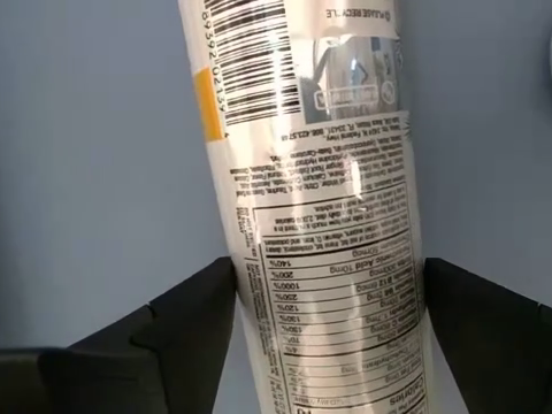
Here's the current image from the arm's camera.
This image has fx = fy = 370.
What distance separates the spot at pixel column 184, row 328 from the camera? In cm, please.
6.9
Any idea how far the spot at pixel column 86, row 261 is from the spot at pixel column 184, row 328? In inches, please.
3.7
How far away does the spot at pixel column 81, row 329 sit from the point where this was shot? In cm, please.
15.4
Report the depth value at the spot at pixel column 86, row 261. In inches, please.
5.7
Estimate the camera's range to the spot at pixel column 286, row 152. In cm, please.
7.8
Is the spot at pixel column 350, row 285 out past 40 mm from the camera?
Yes
